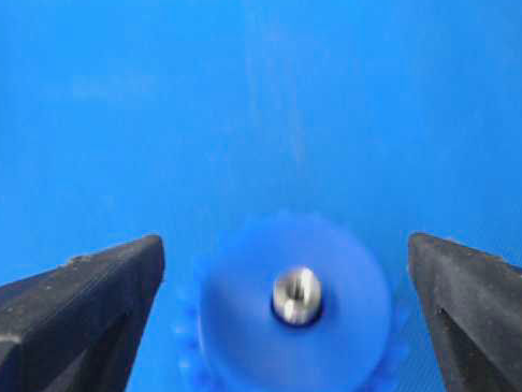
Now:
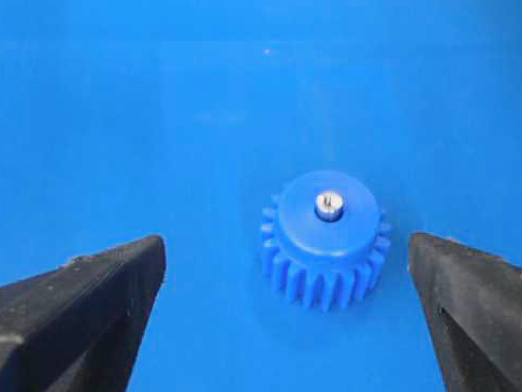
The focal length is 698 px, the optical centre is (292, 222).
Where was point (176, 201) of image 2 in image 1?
[36, 253]
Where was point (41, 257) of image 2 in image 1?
out of view
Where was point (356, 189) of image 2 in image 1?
[347, 254]
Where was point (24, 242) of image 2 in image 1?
out of view
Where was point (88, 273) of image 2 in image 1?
on the gripper
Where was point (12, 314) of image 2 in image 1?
on the gripper
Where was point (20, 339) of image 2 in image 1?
on the gripper
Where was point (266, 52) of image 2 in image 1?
out of view
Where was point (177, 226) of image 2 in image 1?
hidden
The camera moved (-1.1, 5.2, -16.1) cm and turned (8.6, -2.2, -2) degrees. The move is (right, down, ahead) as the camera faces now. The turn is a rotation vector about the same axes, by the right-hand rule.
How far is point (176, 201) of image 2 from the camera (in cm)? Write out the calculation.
Same point in image 1: (36, 253)
Lens distortion: small
Corrected for the turn = (36, 253) rotated by (-8.6, 2.2, 2) degrees = (59, 350)
Disparity in y = 350 - 201 = 149 px
Pixels from centre = 350 - 222 = 128 px
Depth = (focal length * move down - pixels from centre * move ahead) / disparity = (698 * 5.2 - 128 * (-16.1)) / 149 = (3629.6 - (-2060.8)) / 149 = 5690.4 / 149 = 38.2 cm
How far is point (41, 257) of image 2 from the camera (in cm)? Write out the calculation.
Same point in image 1: out of view, so can't triangulate
Depth: about 35.7 cm
